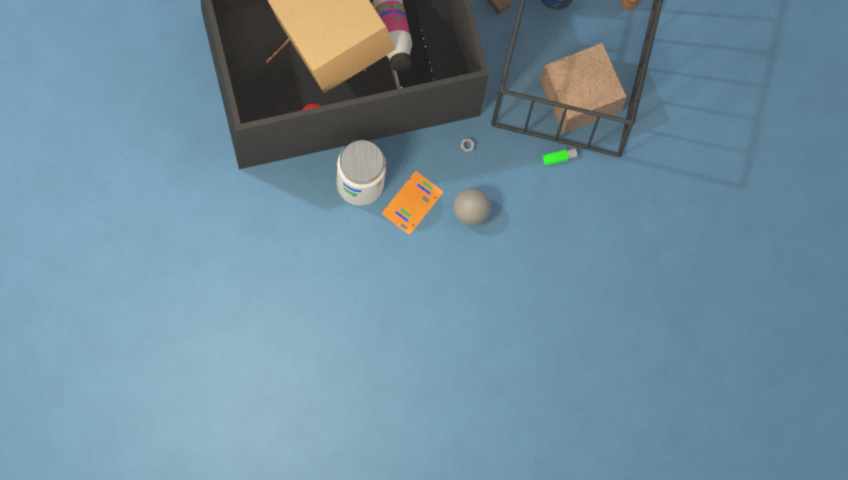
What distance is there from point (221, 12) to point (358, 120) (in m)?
0.32

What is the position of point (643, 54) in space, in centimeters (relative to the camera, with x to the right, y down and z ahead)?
(33.5, -28.3, 469.5)

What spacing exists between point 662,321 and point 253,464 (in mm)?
656

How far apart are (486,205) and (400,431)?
1.199 feet

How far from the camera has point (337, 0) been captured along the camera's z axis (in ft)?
14.80

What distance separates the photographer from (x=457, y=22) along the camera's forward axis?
468.3cm

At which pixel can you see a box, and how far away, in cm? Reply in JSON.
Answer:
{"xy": [583, 86], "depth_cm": 466.6}

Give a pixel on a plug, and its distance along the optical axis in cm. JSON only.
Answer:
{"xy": [559, 156], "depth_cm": 471.1}

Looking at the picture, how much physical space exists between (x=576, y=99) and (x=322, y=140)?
390 millimetres

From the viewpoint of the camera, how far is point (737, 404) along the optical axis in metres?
4.64

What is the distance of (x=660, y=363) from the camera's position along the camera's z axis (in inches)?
183.18

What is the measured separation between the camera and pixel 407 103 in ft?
14.98

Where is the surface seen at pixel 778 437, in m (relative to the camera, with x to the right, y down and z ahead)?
(0.534, 0.298, 4.634)

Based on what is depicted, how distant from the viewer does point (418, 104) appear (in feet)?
15.04

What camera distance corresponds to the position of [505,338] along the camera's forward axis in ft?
15.26

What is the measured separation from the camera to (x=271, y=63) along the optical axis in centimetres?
473.6
